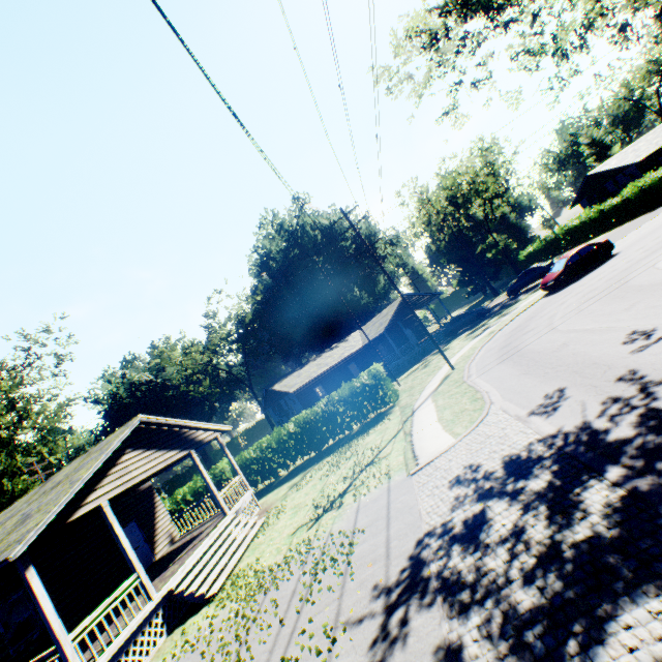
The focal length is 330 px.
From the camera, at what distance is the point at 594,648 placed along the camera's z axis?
3375mm

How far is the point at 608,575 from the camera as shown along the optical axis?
3.91 meters

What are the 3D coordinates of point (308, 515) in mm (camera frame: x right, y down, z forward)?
(-815, 6768, 12133)

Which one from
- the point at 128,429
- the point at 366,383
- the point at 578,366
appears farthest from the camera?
the point at 366,383

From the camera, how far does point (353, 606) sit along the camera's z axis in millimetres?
6234

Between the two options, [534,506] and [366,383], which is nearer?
[534,506]

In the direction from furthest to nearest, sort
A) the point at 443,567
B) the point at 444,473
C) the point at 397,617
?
1. the point at 444,473
2. the point at 443,567
3. the point at 397,617

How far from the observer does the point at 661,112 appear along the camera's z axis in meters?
79.7

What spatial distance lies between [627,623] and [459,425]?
25.0 feet

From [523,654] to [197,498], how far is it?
76.0 ft

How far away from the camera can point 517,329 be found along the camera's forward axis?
1916cm

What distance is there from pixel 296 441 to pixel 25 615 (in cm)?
1321

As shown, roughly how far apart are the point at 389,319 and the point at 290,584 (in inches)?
1118

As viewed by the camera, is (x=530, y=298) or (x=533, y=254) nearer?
(x=530, y=298)

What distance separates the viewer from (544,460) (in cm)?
666

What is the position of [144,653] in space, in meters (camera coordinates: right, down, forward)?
(-5.25, 9.06, 9.30)

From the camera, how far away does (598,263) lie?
22734mm

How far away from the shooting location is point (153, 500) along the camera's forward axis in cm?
1825

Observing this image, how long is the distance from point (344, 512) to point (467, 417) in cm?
506

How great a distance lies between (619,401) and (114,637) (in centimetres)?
1383

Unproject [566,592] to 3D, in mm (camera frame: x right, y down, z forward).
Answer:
(2874, 3190, 4043)

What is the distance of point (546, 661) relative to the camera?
3539mm

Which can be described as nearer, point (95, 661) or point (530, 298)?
point (95, 661)
